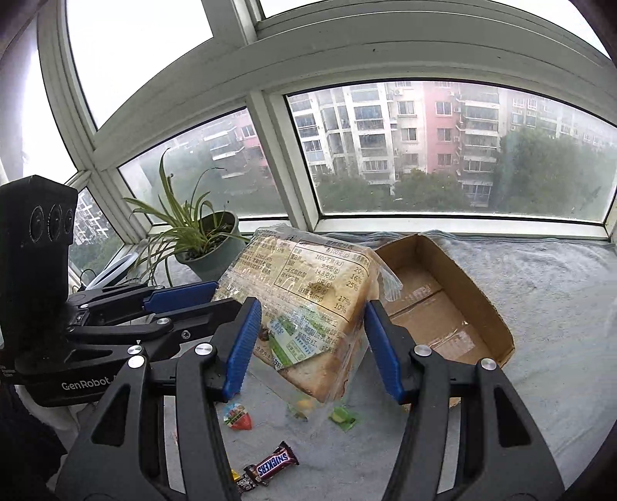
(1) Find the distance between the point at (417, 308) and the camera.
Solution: 0.341 meters
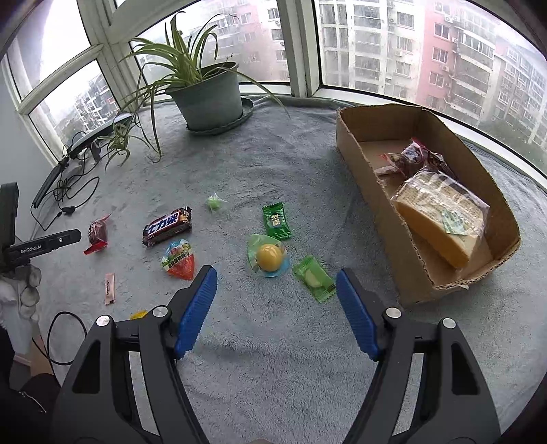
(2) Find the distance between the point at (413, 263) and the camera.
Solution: 0.133 meters
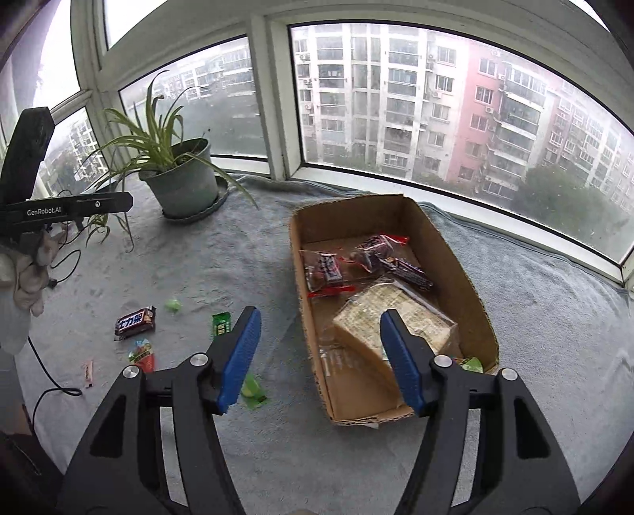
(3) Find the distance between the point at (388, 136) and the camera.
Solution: 0.371 meters
